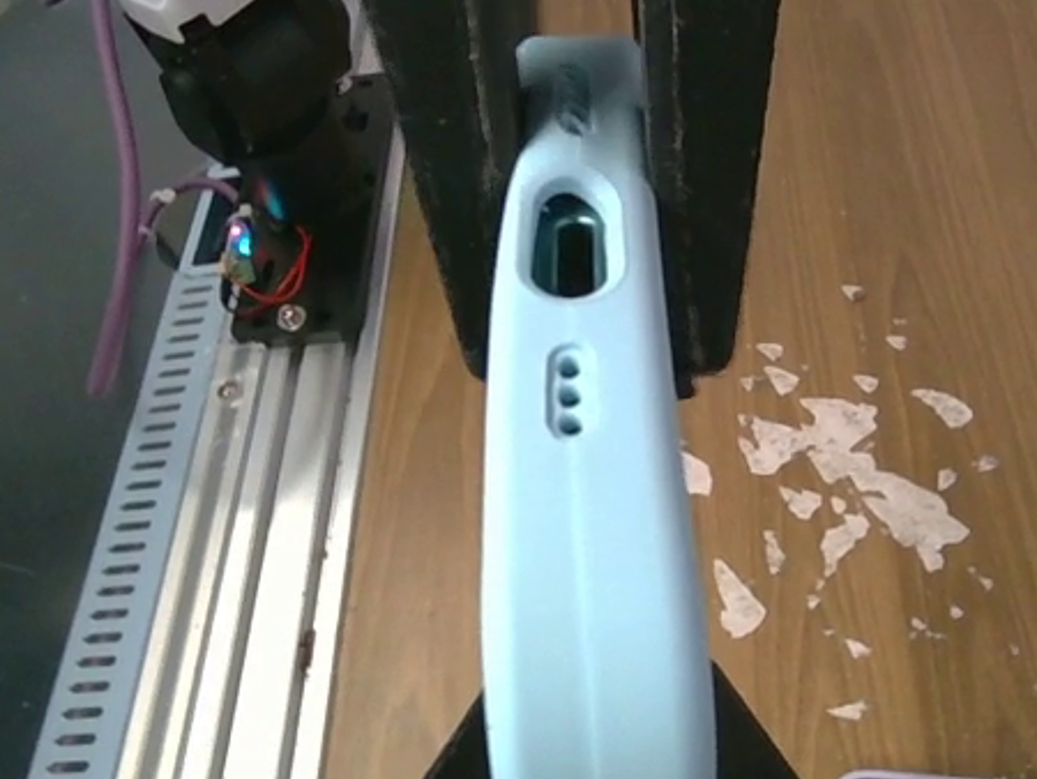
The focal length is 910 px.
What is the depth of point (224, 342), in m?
0.483
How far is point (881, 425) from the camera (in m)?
0.402
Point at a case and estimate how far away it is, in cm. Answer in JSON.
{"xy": [588, 538], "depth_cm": 5.2}
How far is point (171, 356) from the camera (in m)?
0.484
